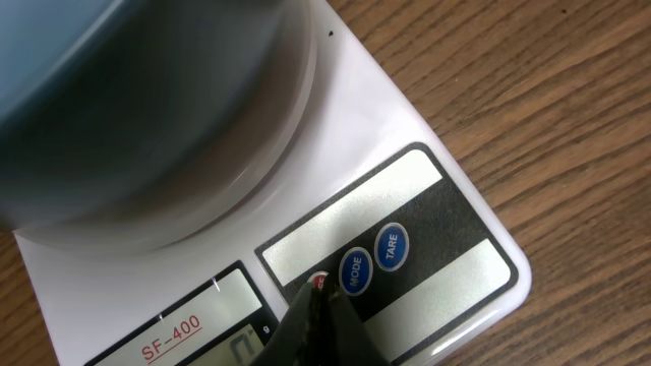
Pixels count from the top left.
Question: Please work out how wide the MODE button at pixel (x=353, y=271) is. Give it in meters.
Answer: 0.011

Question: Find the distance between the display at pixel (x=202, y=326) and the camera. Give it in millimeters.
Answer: 110

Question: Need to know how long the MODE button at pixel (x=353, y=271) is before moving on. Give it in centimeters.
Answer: 1.6

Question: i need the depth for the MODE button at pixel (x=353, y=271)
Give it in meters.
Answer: 0.108

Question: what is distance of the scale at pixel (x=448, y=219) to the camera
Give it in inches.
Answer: 4.2

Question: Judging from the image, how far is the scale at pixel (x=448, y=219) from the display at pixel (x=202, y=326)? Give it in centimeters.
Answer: 8.9

